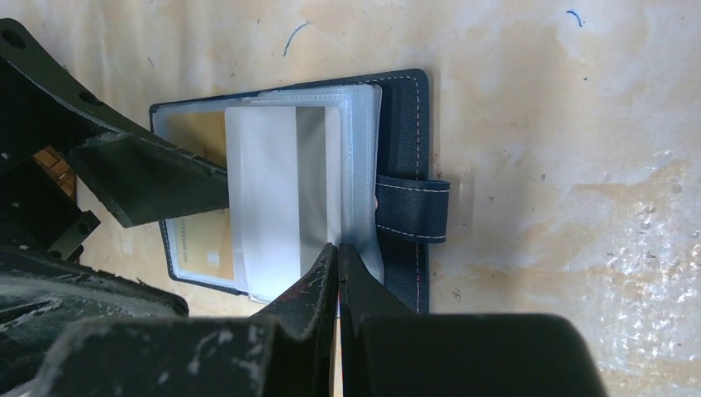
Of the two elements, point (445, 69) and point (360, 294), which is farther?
point (445, 69)

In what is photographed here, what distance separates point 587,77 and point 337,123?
84 millimetres

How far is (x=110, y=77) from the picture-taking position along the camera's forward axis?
0.228 metres

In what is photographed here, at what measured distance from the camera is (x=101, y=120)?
0.151m

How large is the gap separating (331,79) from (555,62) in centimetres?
8.4

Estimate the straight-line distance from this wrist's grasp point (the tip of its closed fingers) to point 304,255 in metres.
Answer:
0.018

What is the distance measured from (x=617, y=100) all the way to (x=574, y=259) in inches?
2.01

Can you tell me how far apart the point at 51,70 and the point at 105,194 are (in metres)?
0.058

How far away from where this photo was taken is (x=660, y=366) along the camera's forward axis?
110 millimetres

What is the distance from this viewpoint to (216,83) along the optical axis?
0.184 metres

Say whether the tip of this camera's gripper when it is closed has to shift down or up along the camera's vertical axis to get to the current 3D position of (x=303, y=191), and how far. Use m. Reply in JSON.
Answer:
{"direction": "up", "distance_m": 0.024}

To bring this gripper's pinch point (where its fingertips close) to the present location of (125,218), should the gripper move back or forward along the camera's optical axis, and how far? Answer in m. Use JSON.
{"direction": "forward", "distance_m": 0.032}

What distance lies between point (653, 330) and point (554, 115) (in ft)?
0.241

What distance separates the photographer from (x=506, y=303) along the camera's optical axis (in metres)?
0.129

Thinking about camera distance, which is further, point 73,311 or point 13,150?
point 13,150

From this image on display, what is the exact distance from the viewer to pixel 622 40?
0.343 ft

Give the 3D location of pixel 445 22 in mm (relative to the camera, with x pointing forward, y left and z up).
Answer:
(128, -34, 64)

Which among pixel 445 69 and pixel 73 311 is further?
pixel 445 69

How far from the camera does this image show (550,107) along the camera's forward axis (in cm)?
11.5

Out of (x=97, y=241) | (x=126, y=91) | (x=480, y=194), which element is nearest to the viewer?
(x=480, y=194)

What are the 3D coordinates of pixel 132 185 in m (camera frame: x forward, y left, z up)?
(0.168, 0.103, 0.007)

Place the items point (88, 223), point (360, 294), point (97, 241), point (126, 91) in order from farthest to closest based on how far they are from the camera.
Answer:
point (97, 241)
point (126, 91)
point (88, 223)
point (360, 294)

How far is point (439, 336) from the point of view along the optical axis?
3.2cm

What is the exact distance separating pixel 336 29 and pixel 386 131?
50mm

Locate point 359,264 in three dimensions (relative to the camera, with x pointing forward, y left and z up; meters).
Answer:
(0.116, -0.003, -0.021)

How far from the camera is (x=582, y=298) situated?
117 millimetres

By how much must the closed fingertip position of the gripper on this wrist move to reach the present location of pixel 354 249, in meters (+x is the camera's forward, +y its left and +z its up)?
(-0.016, -0.005, 0.003)
